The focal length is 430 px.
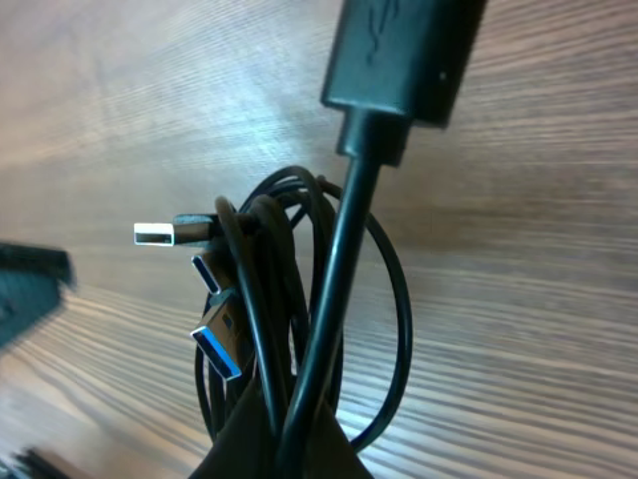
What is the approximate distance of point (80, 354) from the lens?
0.409 m

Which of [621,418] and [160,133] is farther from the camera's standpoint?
[160,133]

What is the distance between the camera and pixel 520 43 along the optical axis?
0.173 meters

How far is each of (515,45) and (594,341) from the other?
119 millimetres

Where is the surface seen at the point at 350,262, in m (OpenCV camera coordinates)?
(0.005, 0.004, 0.068)

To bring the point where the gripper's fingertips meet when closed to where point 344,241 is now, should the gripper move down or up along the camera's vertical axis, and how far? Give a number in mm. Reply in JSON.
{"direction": "up", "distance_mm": 34}

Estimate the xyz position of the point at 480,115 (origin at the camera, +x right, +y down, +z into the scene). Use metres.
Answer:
(0.067, -0.052, 0.184)

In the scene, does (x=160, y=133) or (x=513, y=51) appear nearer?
(x=513, y=51)

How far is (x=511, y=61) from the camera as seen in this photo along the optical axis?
0.176 metres

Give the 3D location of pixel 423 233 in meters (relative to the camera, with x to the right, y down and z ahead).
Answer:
(0.048, -0.003, 0.204)

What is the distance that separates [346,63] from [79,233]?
39.0cm

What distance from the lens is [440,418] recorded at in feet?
0.696

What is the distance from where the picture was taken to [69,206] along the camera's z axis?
38.2 centimetres

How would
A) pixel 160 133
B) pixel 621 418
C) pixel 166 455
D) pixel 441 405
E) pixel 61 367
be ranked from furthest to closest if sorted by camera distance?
1. pixel 61 367
2. pixel 166 455
3. pixel 160 133
4. pixel 441 405
5. pixel 621 418

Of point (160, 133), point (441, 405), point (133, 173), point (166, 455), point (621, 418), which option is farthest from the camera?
point (166, 455)

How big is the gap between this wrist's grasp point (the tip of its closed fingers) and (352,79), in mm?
67

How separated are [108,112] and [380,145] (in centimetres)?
33.2

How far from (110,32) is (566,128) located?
0.313 m

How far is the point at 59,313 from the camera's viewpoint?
1.394 feet

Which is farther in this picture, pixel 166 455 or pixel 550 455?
pixel 166 455

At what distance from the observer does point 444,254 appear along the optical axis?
200 mm

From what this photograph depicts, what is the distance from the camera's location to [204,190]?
28.1 centimetres

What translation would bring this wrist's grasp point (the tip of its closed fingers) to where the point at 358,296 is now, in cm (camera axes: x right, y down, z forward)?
(2.8, -0.5, 13.4)

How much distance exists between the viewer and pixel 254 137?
252 mm

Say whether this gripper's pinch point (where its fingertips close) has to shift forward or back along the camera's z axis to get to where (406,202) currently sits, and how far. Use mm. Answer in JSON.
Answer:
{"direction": "forward", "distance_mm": 112}

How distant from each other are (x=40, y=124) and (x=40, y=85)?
0.036 metres

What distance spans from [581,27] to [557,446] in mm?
164
